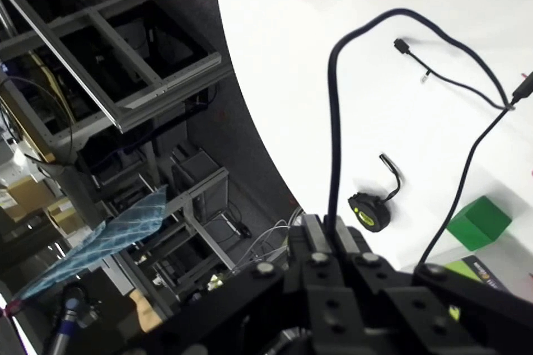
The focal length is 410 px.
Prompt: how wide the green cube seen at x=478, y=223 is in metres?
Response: about 0.072 m

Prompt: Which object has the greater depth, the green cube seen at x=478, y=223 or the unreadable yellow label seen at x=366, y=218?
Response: the unreadable yellow label

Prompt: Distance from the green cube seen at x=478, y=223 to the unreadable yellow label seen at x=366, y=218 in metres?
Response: about 0.265 m

